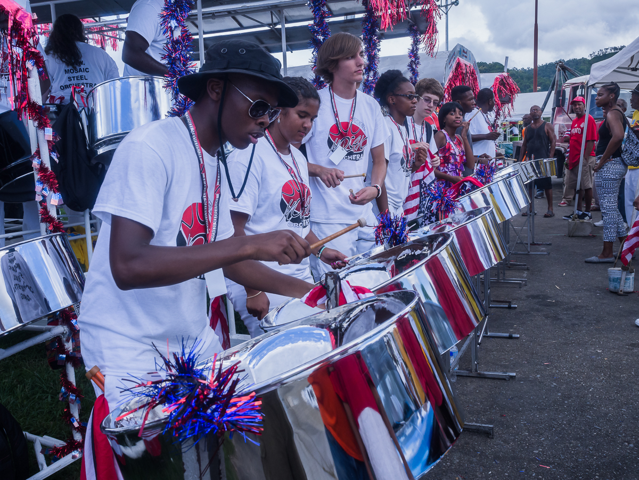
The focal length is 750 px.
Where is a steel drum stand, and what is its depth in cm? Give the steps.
Pixel: (477, 342)
Edges: (477, 376), (489, 269)
Apparent size = sqrt((489 - 477)**2 + (376 - 269)**2) = 108 px
Real size ~ 52.2 cm
Distance = focal length * real size / apparent size = 750 * 52.2 / 108 = 362.5 cm
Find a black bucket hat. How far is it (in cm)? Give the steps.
Pixel: (237, 64)
Edges: (179, 78), (278, 71)
Apparent size = sqrt((278 - 179)**2 + (78 - 71)**2) = 99 px
Real size ~ 24.8 cm
Distance = focal length * real size / apparent size = 750 * 24.8 / 99 = 187.9 cm
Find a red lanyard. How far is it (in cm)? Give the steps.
Pixel: (206, 201)
Edges: (188, 111), (214, 240)
Apparent size = sqrt((214 - 188)**2 + (240 - 111)**2) = 132 px
Real size ~ 34.1 cm
Distance = focal length * real size / apparent size = 750 * 34.1 / 132 = 193.8 cm
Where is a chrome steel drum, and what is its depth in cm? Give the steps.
Pixel: (416, 274)
Edges: (261, 320), (472, 284)
Apparent size = sqrt((472 - 261)**2 + (320 - 284)**2) = 214 px
Real size ~ 62.5 cm
Distance = focal length * real size / apparent size = 750 * 62.5 / 214 = 219.0 cm
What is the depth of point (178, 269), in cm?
169.5
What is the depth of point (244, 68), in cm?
183.2
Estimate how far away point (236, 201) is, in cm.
249.1
